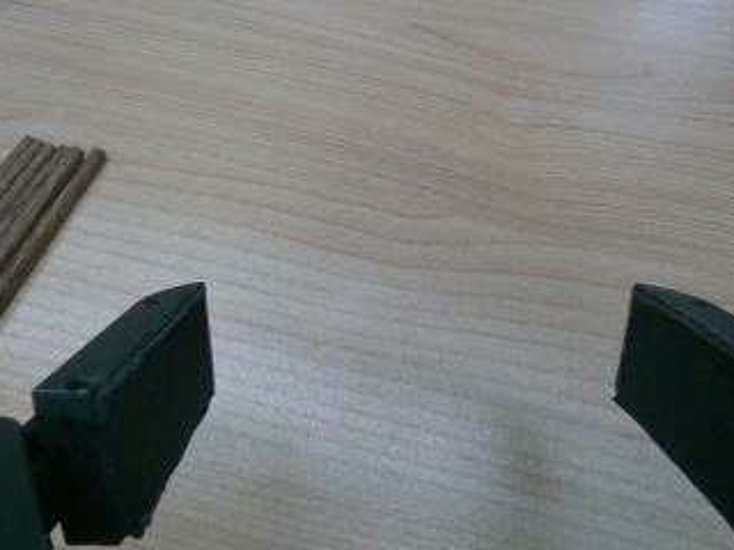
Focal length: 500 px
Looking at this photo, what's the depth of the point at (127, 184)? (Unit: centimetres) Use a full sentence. Looking through the camera, the point at (127, 184) is about 16.8 cm away.
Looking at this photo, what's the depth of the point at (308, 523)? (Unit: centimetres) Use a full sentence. Looking through the camera, the point at (308, 523) is about 11.7 cm away.
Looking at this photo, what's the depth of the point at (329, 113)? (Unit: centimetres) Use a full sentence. Looking through the camera, the point at (329, 113) is about 18.4 cm away.
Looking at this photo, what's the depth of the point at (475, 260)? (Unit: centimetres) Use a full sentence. Looking through the camera, the point at (475, 260) is about 15.2 cm away.
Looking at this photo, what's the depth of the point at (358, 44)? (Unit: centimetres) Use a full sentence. Looking through the camera, the point at (358, 44) is about 20.3 cm away.
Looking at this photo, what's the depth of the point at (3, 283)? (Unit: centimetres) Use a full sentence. Looking through the camera, the point at (3, 283) is about 14.6 cm away.
